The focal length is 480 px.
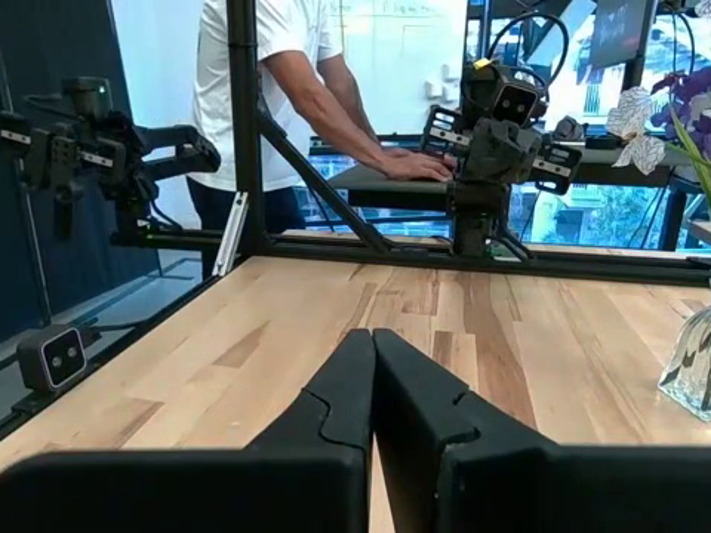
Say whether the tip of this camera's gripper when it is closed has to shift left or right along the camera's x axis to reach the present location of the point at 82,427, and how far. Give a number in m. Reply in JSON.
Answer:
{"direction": "left", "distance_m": 0.226}

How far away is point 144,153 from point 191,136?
0.297ft

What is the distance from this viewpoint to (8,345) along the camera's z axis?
214.3 centimetres

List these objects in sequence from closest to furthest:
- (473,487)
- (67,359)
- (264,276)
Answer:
1. (473,487)
2. (67,359)
3. (264,276)

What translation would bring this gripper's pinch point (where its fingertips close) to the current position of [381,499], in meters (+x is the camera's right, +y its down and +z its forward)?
(0.012, 0.134, 0.206)

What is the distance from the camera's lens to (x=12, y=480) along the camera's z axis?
1.32 inches

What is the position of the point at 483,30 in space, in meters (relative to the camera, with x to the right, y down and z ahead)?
(0.882, -1.640, 3.375)

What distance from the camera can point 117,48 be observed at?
2.592 meters

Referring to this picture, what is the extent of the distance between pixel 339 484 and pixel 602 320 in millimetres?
636

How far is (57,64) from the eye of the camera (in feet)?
7.362

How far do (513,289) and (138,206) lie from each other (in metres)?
0.650

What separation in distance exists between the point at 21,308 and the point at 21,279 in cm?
14.5

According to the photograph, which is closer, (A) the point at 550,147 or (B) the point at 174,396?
(B) the point at 174,396

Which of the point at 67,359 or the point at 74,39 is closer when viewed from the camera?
the point at 67,359

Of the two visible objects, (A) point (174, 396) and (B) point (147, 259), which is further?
(B) point (147, 259)

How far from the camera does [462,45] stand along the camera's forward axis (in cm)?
320.4

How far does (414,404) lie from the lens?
71 mm

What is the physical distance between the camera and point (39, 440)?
1.174 feet

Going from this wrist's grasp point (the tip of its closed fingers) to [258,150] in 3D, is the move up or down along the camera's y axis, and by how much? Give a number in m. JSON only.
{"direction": "up", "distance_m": 0.205}

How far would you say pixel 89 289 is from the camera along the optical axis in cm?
264.0

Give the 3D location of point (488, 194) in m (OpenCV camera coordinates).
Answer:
(0.191, -0.105, 0.711)

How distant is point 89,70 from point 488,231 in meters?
2.517

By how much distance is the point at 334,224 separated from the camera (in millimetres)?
925

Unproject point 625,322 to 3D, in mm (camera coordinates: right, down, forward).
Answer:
(323, 66, 592)

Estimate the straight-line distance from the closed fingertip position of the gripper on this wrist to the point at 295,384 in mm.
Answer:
352

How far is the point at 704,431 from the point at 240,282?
55.0 cm

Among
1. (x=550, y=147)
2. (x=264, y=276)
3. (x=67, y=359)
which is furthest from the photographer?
(x=264, y=276)
